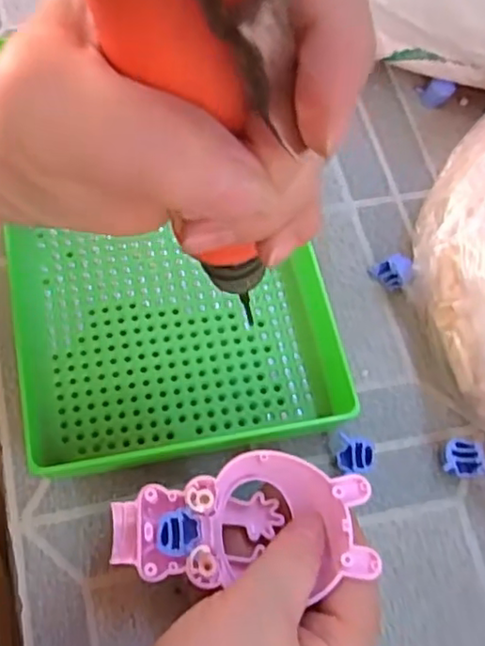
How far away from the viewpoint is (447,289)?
320 mm

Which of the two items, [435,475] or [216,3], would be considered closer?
[216,3]

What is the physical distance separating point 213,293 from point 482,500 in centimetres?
16.5

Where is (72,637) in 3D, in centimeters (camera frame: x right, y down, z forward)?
(-7.4, 13.8, 25.9)

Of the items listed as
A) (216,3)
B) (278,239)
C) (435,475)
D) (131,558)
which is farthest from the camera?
(435,475)

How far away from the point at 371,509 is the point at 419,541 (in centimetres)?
2.5

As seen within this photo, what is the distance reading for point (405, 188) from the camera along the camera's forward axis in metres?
0.381

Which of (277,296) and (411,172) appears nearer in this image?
(277,296)

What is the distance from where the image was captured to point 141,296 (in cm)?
31.6

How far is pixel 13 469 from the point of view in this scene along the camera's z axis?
0.939ft

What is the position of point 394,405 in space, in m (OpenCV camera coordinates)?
(0.076, 0.043, 0.322)

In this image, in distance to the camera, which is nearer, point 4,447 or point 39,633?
point 39,633

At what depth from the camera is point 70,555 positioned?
273mm

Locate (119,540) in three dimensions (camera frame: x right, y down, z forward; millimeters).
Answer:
(-50, 88, 243)

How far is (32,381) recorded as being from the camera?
0.959ft

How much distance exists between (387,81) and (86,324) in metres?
0.250

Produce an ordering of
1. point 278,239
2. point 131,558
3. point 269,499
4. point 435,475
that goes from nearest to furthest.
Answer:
point 278,239 → point 131,558 → point 269,499 → point 435,475

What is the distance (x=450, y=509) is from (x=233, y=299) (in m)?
0.146

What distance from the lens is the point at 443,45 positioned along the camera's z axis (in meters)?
0.366

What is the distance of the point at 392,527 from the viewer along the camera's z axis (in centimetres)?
29.6

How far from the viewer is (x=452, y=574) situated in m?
0.290

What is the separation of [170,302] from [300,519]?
12.5 centimetres

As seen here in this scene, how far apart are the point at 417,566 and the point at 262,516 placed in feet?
0.256
